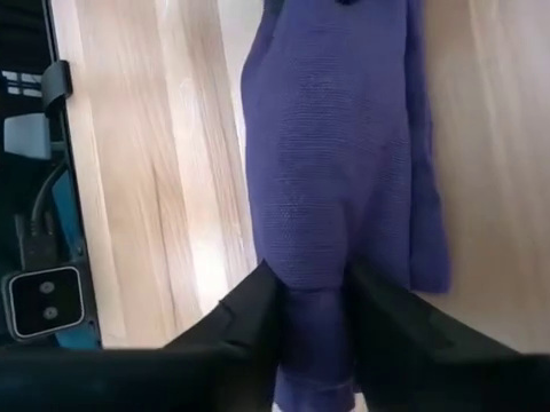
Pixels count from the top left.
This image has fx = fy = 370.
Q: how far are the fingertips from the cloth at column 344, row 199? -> It measures 2.8 centimetres.
